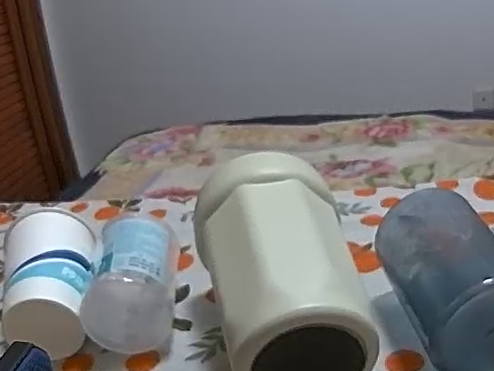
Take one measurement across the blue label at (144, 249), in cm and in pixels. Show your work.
Physical size ≈ 4.1 cm
Opposite edges: (104, 245), (169, 252)
Size in the image = √((169 - 104)² + (252 - 245)²) = 65 px
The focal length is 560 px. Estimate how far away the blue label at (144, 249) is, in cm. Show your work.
Depth = focal length × physical size / size in the image = 560 × 4.1 / 65 = 35.3 cm
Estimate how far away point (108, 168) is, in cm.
136.0
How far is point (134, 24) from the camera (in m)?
2.296
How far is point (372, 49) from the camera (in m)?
2.190
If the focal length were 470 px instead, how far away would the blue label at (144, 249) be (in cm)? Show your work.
Depth = focal length × physical size / size in the image = 470 × 4.1 / 65 = 29.6 cm
